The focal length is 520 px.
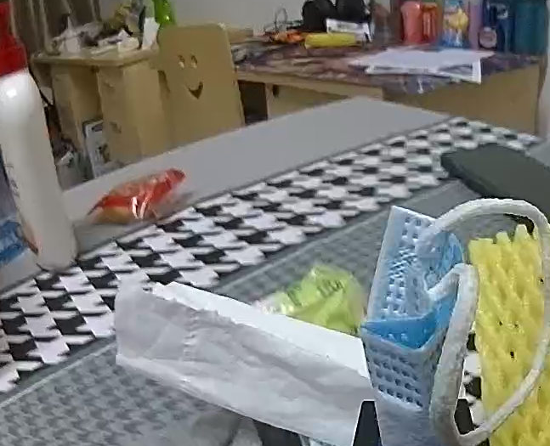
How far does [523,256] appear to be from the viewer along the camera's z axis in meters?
0.146

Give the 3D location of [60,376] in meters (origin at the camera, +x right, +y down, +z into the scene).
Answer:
(-0.123, 0.079, 0.265)

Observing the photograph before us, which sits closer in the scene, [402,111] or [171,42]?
[402,111]

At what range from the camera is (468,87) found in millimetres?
882

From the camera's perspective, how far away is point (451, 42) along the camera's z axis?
1145mm

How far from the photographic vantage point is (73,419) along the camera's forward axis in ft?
0.772

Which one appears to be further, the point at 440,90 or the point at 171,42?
the point at 171,42

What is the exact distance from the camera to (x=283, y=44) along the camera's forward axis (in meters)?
1.320

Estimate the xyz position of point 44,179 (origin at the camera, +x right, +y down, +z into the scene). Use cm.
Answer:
(-16.7, -3.4, 34.9)

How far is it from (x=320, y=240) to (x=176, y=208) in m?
0.143

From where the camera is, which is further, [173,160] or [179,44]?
[179,44]

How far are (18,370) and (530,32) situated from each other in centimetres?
118.3

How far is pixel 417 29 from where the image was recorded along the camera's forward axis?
3.907ft

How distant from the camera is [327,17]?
1348 mm

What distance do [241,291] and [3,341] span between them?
163 millimetres

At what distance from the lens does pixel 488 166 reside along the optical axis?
41.7 centimetres

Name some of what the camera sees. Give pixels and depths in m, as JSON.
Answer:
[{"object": "dark phone", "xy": [519, 178], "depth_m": 0.387}, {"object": "red packet", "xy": [137, 195], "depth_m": 0.424}, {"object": "white cloth bag", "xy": [239, 352], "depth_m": 0.154}, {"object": "pump bottle", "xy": [26, 166], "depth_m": 0.339}, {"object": "green packet", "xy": [324, 293], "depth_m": 0.250}, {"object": "folded blue face mask", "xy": [405, 302], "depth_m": 0.091}]

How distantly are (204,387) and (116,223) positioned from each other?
29.9cm
